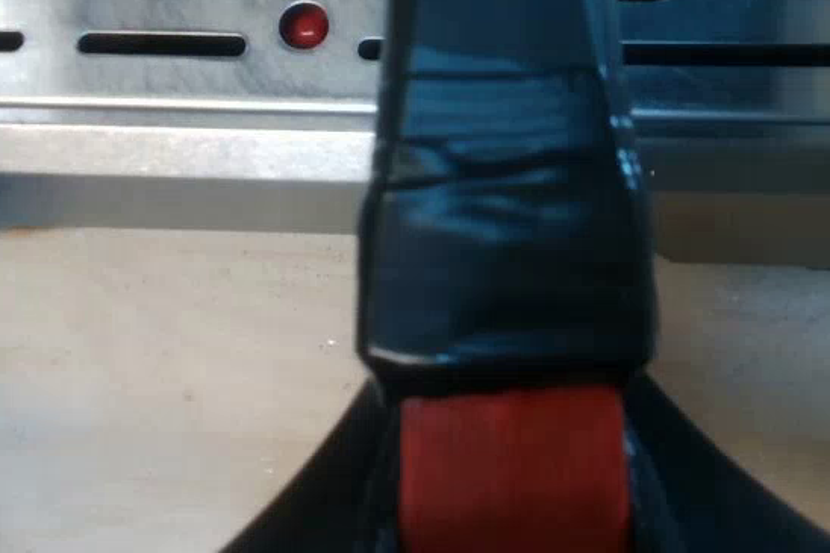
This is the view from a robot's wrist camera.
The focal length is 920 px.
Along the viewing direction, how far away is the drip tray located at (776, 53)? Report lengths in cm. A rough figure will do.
~20 cm

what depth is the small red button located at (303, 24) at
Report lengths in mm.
~205 mm

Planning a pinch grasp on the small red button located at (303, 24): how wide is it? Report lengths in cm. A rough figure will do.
~1 cm

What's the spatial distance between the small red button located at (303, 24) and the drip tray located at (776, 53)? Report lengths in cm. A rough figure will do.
~10 cm

